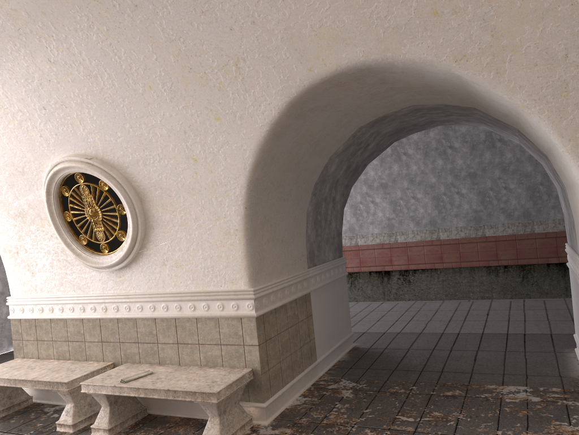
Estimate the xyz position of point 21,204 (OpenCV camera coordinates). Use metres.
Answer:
(-2.92, -0.14, 5.47)

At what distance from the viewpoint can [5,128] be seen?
4914 millimetres

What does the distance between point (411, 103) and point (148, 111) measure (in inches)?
101

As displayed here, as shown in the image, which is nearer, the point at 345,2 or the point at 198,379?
the point at 345,2

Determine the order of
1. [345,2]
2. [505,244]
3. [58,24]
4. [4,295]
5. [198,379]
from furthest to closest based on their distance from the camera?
[505,244]
[4,295]
[198,379]
[58,24]
[345,2]

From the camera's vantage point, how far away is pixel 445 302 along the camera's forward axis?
9.18 m

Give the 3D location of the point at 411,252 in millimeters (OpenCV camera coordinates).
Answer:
(2941, 849, 12047)

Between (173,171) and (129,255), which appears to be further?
(129,255)

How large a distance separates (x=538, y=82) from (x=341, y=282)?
397cm

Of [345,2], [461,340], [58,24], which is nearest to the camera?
[345,2]

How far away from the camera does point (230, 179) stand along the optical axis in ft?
14.3

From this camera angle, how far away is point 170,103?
4160mm

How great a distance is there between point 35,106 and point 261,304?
2755mm

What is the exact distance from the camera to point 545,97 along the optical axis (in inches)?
127

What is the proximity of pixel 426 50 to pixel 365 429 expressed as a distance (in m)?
3.04

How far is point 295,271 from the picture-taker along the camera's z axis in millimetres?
5407

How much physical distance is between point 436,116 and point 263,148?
8.85 ft

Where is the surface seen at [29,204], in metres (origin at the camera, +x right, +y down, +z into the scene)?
(-2.81, -0.14, 5.42)

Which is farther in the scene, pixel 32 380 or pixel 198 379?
pixel 32 380

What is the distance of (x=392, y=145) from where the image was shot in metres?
11.3

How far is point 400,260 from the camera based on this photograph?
39.9 ft

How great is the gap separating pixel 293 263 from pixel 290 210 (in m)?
0.58

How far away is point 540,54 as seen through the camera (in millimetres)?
3113
